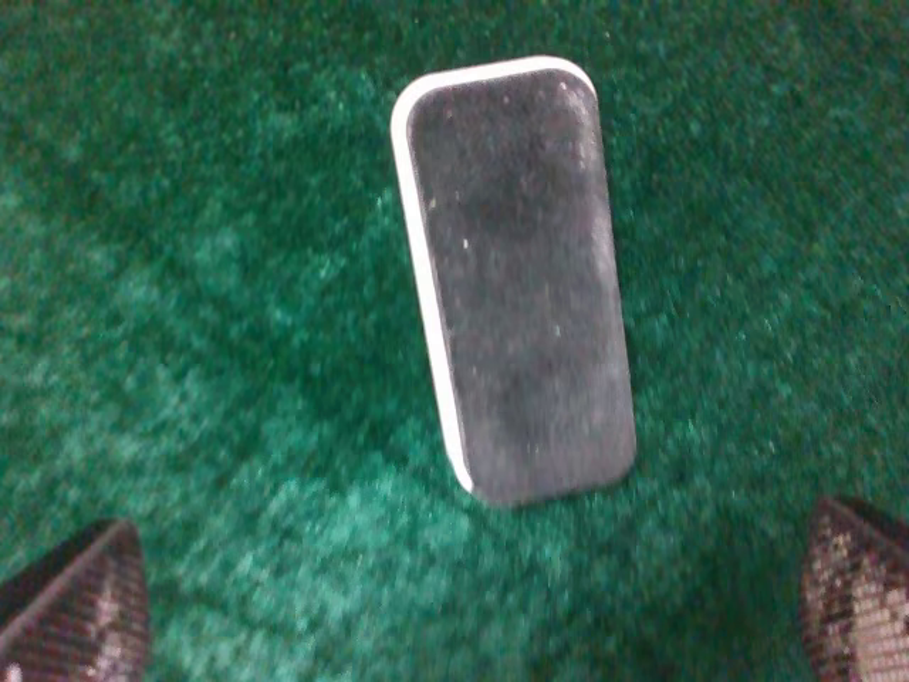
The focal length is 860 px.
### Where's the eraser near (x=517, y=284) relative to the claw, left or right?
right

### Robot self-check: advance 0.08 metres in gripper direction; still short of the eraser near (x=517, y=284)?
yes

